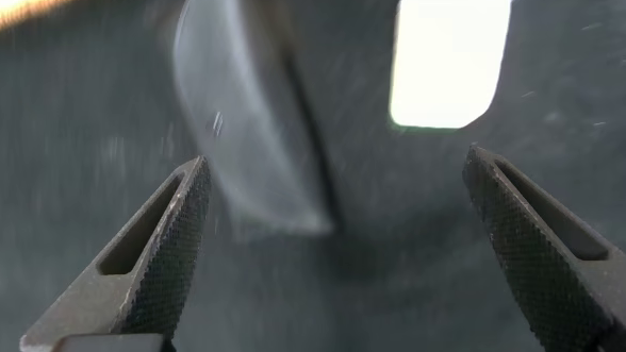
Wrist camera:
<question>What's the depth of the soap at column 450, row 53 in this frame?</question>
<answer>Approx. 8.9 inches</answer>
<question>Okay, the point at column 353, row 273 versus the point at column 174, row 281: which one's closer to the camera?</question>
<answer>The point at column 174, row 281</answer>
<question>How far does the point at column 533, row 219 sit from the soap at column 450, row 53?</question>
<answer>Approx. 6.7 inches</answer>
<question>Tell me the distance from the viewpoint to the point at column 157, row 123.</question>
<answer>Approx. 9.1 inches</answer>
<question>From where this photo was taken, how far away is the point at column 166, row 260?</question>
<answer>Approx. 3.4 inches</answer>
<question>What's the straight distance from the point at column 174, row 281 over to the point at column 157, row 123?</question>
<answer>Approx. 6.6 inches</answer>
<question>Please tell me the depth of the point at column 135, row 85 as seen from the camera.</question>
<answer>Approx. 8.8 inches</answer>
